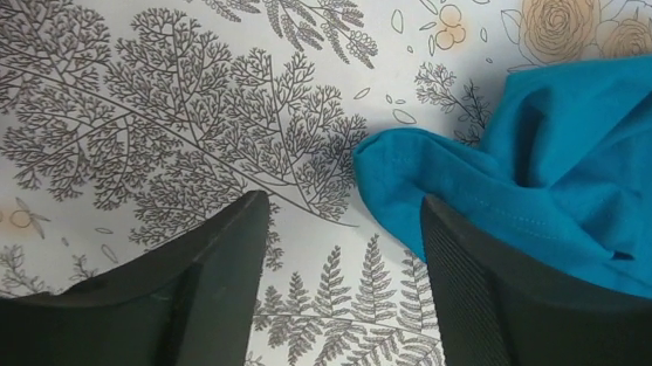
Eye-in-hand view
* **lateral correction for the teal cloth at pixel (596, 171):** right
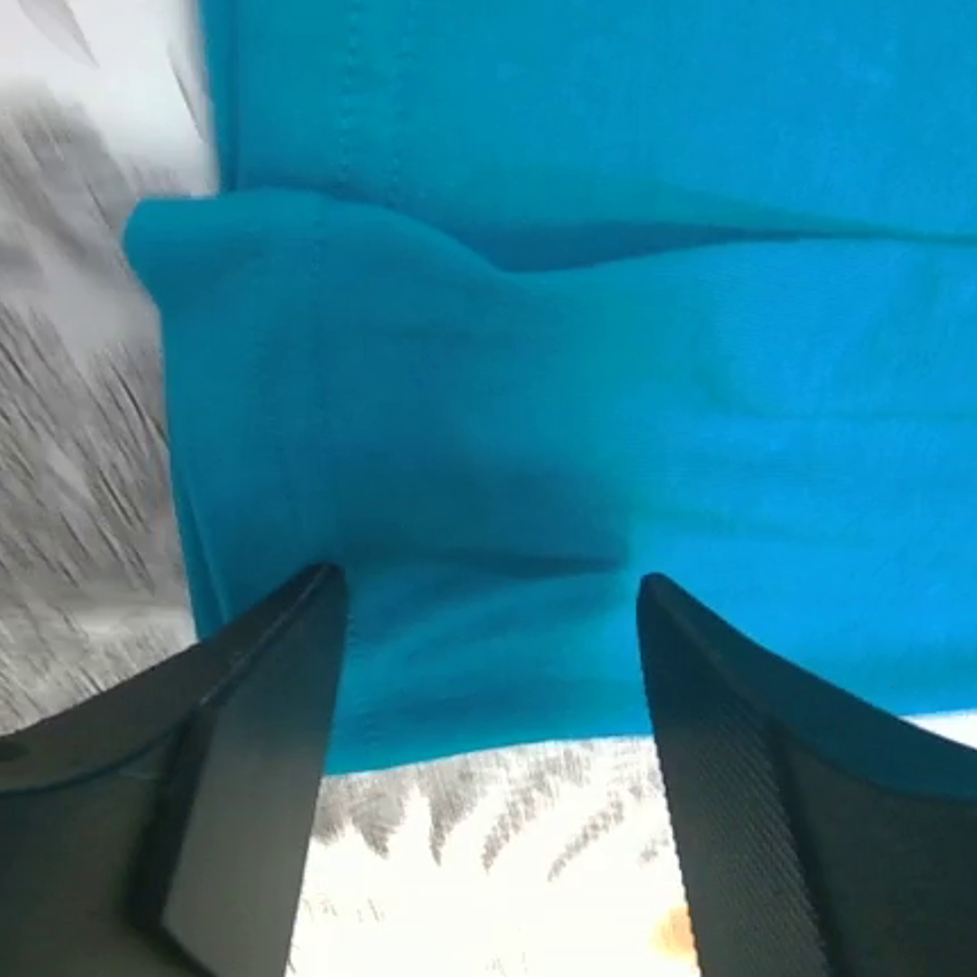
* **lateral correction for the teal cloth at pixel (785, 264):** right
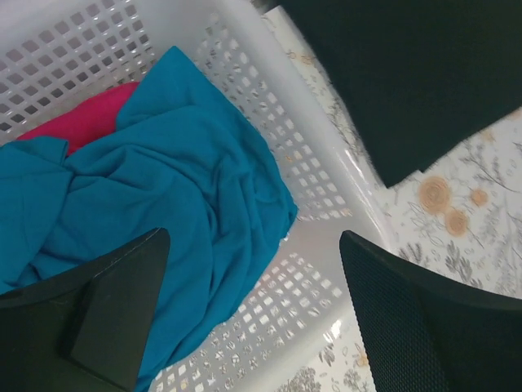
* **lateral correction for the teal cloth at pixel (185, 167):** left
